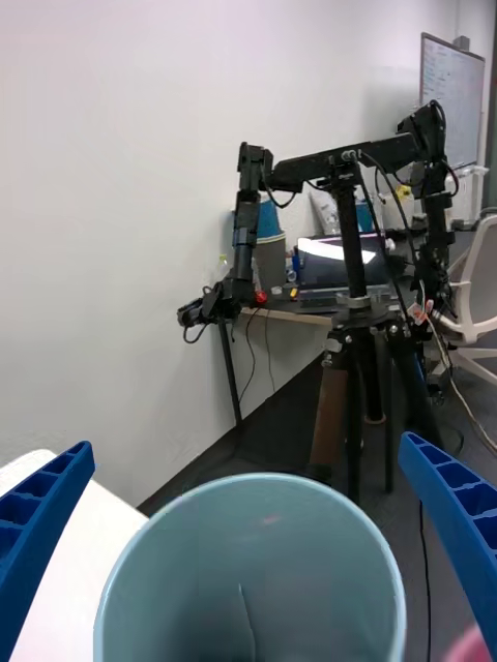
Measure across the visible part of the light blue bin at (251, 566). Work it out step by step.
Real size ≈ 16.1 cm
Edges: (114, 567), (397, 567)
Size in pixels = 397 − 114 = 283 px
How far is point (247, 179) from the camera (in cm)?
66.5
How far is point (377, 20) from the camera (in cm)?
257.5
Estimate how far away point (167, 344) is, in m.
1.631
